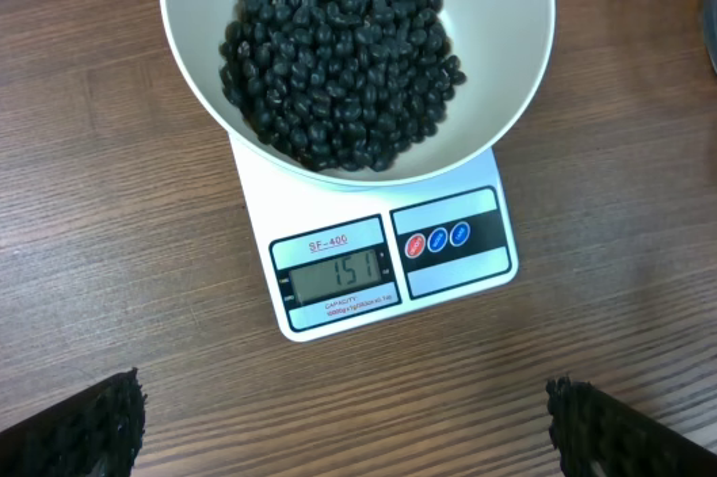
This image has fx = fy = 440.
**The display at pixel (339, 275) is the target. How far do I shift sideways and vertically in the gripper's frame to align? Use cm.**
Left by 1.1 cm, down by 5.9 cm.

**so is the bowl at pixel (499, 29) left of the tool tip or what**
No.

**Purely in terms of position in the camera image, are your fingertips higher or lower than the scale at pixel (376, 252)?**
Lower.

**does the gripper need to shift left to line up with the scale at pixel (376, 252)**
No.

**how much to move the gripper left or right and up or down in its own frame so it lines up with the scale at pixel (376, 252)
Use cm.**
Right by 1.1 cm, down by 4.7 cm.

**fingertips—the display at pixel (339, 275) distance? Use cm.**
About 16.6 cm.

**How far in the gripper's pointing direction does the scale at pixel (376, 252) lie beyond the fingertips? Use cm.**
About 16.2 cm.

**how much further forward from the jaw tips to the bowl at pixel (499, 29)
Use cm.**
About 18.0 cm.

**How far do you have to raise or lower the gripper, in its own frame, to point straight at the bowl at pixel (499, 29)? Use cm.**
Up by 7.3 cm.

